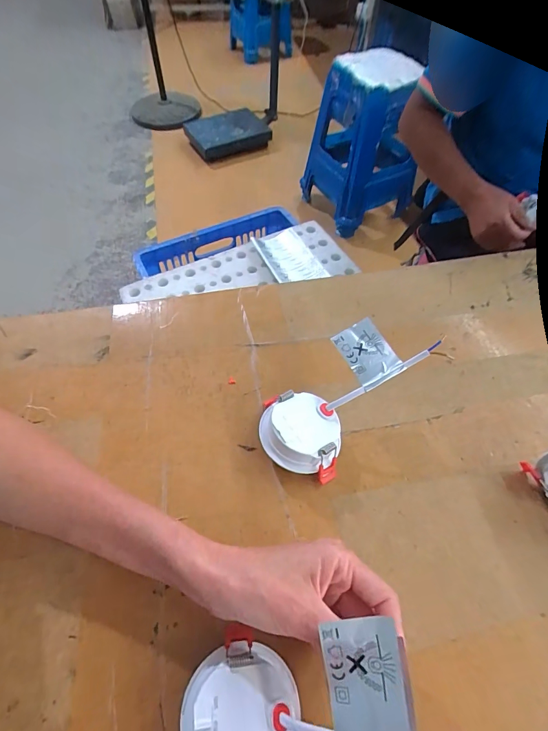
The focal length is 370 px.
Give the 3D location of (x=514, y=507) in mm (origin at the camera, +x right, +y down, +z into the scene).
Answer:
(201, 118, 312)

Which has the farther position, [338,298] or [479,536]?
[338,298]

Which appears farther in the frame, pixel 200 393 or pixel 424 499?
pixel 200 393

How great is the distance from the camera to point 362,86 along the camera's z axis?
126.9 cm

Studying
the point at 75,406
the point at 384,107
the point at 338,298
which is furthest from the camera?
the point at 384,107

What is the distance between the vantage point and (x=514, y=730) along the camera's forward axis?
0.236m

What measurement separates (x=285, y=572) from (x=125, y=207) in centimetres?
202.7

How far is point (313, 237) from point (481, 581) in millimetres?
875

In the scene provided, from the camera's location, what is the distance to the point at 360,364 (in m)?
0.320

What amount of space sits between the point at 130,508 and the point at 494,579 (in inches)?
10.68

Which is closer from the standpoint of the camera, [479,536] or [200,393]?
[479,536]

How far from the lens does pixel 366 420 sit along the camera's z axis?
0.349 meters

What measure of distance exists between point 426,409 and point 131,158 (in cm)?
238.7

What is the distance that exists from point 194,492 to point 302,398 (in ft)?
0.399

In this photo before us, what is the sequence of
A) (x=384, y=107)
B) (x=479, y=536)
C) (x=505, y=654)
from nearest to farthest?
(x=505, y=654), (x=479, y=536), (x=384, y=107)

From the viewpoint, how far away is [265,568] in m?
0.223

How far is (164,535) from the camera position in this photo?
237 millimetres

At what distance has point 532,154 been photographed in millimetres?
639

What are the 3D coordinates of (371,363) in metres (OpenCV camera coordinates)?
(0.084, -0.002, 0.319)

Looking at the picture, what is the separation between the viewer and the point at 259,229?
1.166 metres

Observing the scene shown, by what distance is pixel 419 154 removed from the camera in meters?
0.688

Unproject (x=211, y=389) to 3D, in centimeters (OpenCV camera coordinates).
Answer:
(-6.1, 2.4, 36.4)

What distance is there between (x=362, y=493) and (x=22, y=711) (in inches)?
10.57
